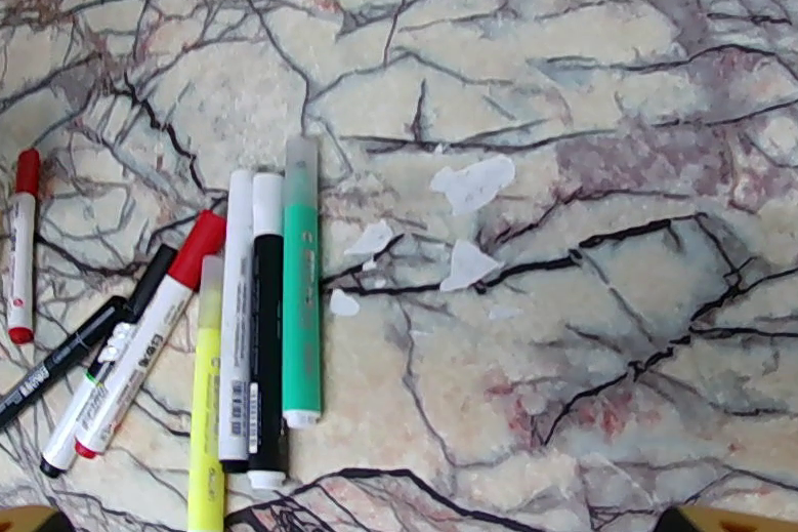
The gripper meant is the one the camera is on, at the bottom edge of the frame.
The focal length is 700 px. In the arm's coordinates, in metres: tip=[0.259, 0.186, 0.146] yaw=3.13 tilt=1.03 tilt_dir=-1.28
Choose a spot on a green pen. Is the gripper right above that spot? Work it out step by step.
Green pen: pixel (301, 293)
Spot straight below the gripper: (575, 493)
Offset right in the image ~ -0.105 m
Offset up in the image ~ 0.087 m
Image right, in the arm's axes = (cos(yaw), sin(yaw)) = (cos(3.13), sin(3.13)) = (-1.000, 0.012)
Image up, in the arm's axes = (-sin(yaw), cos(yaw)) = (-0.012, -1.000)
Move = offset right * image right + offset up * image up = -0.105 * (-1.000, 0.012) + 0.087 * (-0.012, -1.000) = (0.104, -0.088) m
New position = tip + move = (0.259, 0.186) + (0.104, -0.088) = (0.363, 0.098) m
Length of the move = sqrt(0.104**2 + (-0.088)**2) = 0.136 m
Lined up (within 0.02 m)? 0.136 >= 0.02, so no
